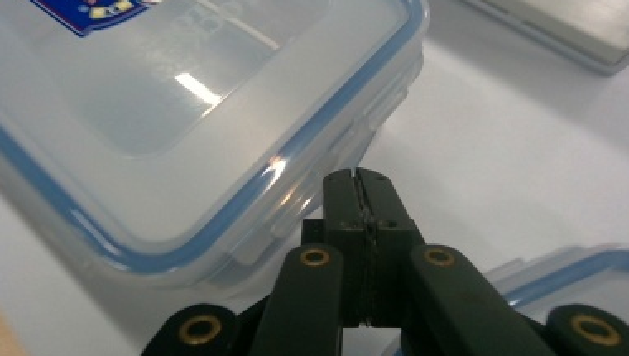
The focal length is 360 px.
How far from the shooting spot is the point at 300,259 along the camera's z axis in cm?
7.2

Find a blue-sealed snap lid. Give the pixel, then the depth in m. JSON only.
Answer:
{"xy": [146, 86], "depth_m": 0.187}

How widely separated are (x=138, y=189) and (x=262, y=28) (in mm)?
110

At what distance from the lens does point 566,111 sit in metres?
0.178

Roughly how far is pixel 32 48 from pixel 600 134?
298 mm

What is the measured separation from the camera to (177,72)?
7.51 inches

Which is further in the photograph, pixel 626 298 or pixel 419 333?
pixel 626 298

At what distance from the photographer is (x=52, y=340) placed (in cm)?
13.7

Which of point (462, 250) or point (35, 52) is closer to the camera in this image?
point (462, 250)

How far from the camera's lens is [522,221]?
6.04 inches

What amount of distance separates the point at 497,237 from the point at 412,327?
0.099 meters

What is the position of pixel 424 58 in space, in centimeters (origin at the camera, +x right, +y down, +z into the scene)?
(6.0, -6.5, 19.5)

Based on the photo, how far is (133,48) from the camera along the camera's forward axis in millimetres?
197

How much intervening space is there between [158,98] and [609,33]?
234 mm

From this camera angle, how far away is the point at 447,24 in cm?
20.6

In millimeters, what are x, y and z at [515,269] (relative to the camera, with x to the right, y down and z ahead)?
(81, 37, 142)

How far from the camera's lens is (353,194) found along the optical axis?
0.097m

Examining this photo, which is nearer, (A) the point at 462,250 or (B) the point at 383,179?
(B) the point at 383,179
